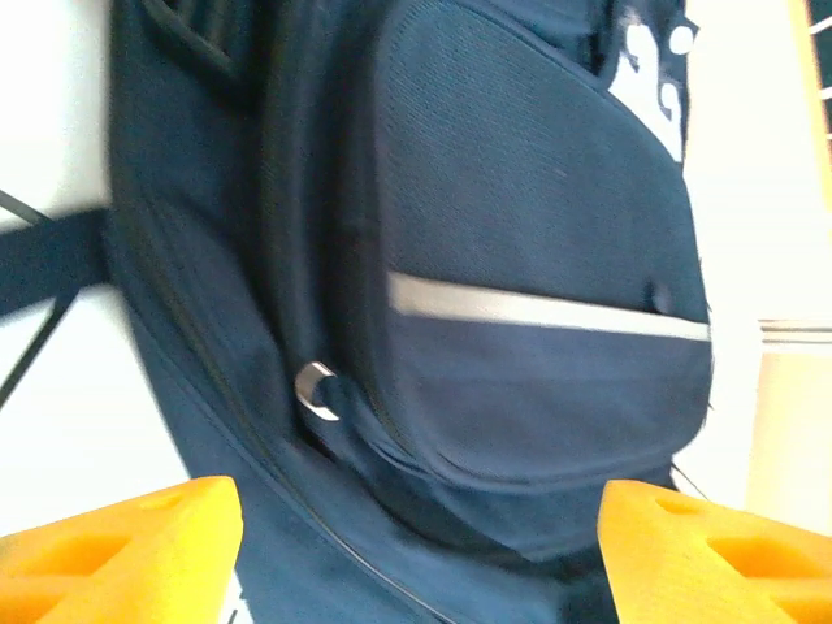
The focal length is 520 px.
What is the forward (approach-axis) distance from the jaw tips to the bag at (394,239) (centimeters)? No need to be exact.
7 centimeters.
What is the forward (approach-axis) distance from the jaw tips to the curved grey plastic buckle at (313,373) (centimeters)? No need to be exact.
6 centimeters.
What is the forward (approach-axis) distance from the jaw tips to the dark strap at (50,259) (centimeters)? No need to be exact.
7 centimeters.
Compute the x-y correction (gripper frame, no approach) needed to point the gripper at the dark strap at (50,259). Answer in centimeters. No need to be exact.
10 centimeters left, 2 centimeters up.
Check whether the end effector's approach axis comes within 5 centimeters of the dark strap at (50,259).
No.
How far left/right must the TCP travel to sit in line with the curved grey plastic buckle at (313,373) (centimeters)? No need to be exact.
3 centimeters left.
